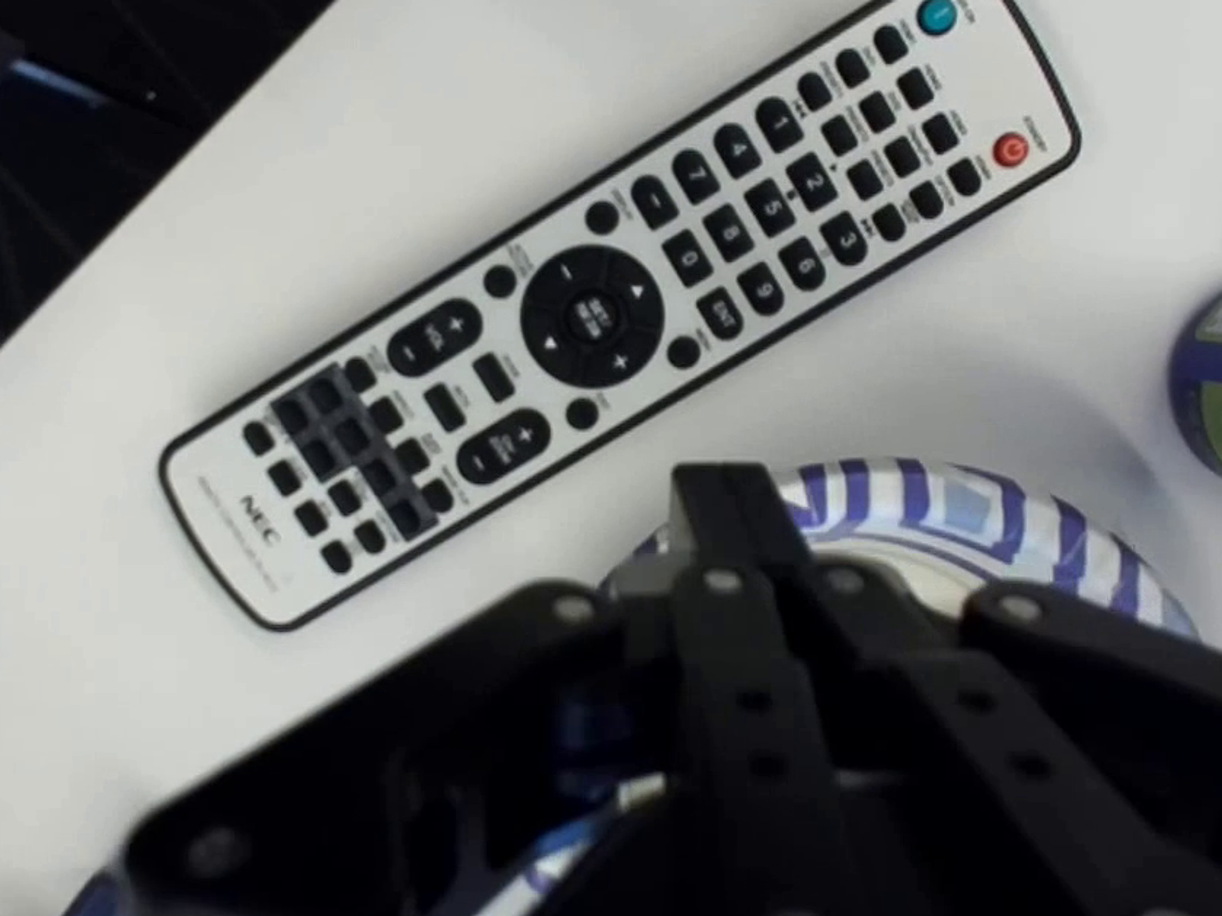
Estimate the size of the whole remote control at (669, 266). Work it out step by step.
Actual span ≈ 20.7 cm
Edge pixels: (201, 553), (1036, 43)
Span in the image = √((1036 − 201)² + (553 − 43)²) = 978 px
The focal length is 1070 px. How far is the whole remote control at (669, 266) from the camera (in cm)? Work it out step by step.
Depth = focal length × actual span / span in the image = 1070 × 20.7 / 978 = 22.6 cm
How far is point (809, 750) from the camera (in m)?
0.092
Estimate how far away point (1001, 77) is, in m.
0.219
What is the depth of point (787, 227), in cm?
22.5
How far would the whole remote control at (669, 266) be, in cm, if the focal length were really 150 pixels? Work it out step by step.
Depth = focal length × actual span / span in the image = 150 × 20.7 / 978 = 3.2 cm
